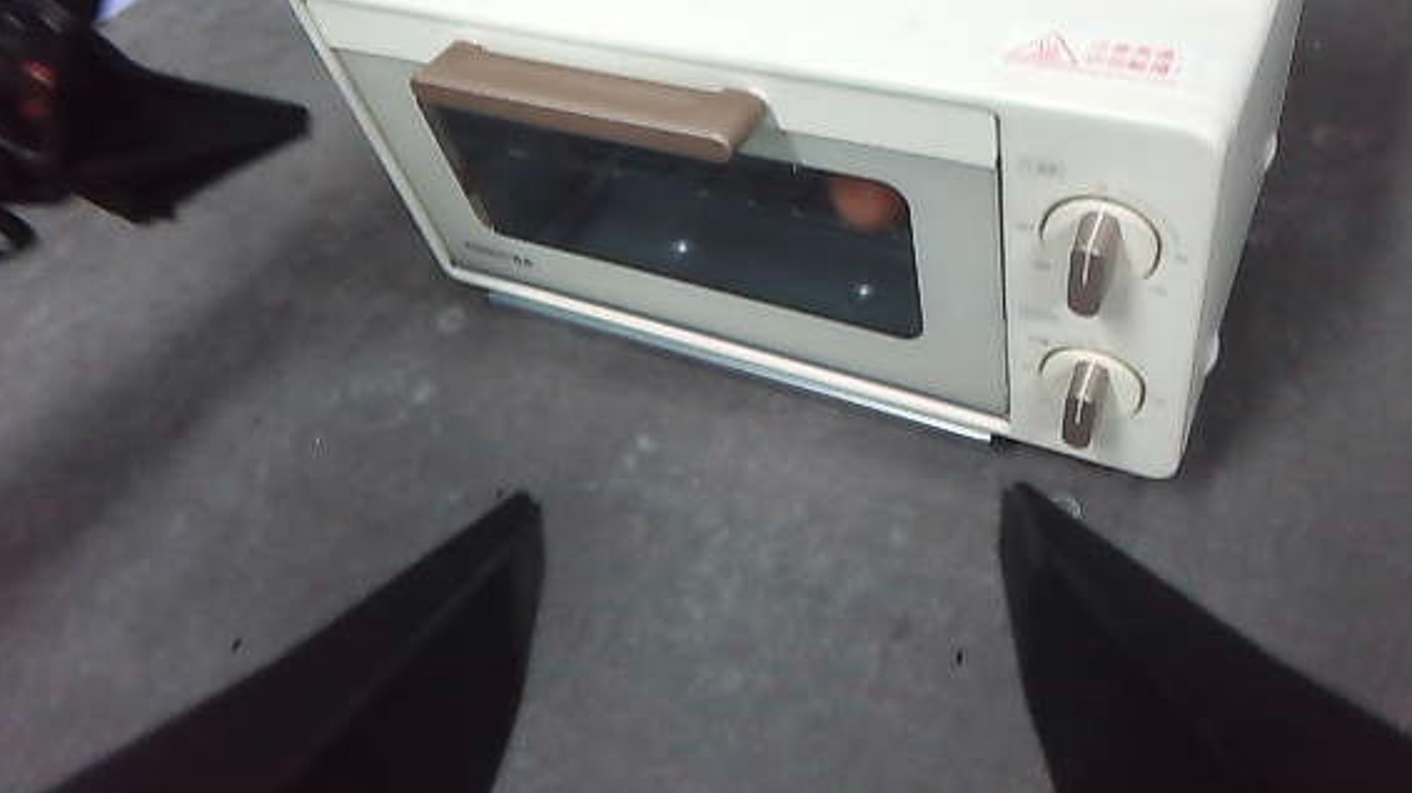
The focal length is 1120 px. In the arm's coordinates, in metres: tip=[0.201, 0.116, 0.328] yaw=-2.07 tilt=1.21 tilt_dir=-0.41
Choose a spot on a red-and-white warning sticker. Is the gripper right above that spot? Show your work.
Red-and-white warning sticker: pixel (1098, 56)
Going straight down, the gripper lands: below the image
Error right in the image ≈ 0.078 m
Error up in the image ≈ 0.218 m
Image right, in the arm's axes = (cos(yaw), sin(yaw)) = (cos(-2.07), sin(-2.07)) = (-0.479, -0.878)
Image up, in the arm's axes = (-sin(yaw), cos(yaw)) = (0.878, -0.479)
Move = error right · image right + error up · image up = 0.078 · (-0.479, -0.878) + 0.218 · (0.878, -0.479) = (0.154, -0.173) m
New position = tip + move = (0.201, 0.116) + (0.154, -0.173) = (0.355, -0.057) m
Length of the move = √(0.154² + (-0.173)²) = 0.232 m
Lined up (within 0.02 m)? 0.232 ≥ 0.02, so no
